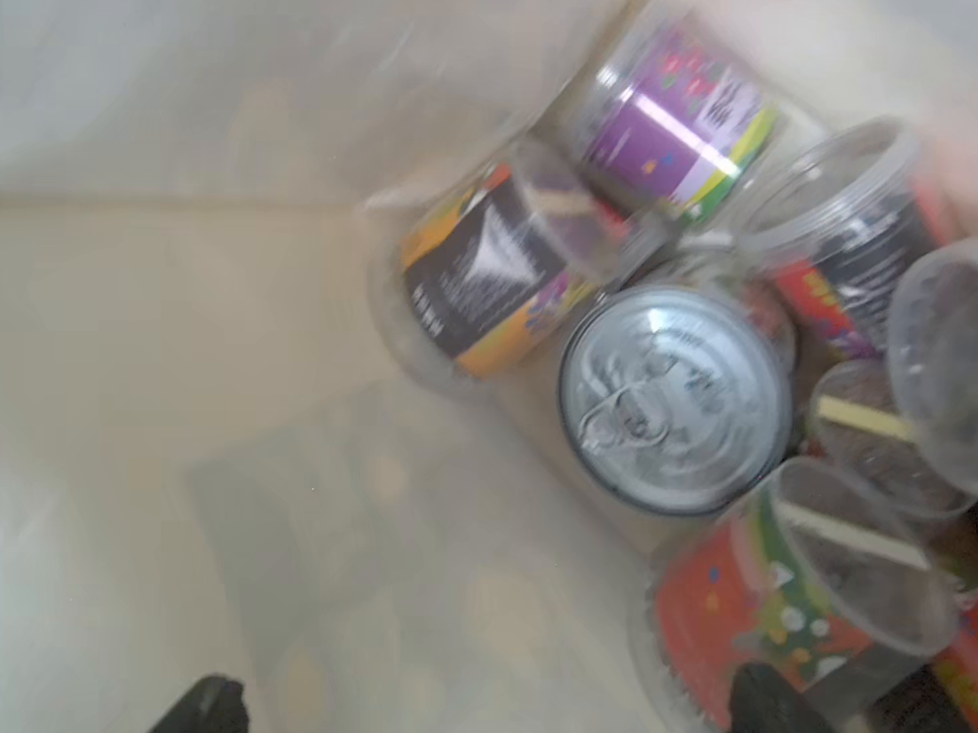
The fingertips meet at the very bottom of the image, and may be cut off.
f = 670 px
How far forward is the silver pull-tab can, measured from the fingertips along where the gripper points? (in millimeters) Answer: approximately 121 millimetres
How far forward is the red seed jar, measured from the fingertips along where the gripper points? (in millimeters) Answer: approximately 63 millimetres
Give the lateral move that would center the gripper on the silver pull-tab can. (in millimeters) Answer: right by 57 millimetres
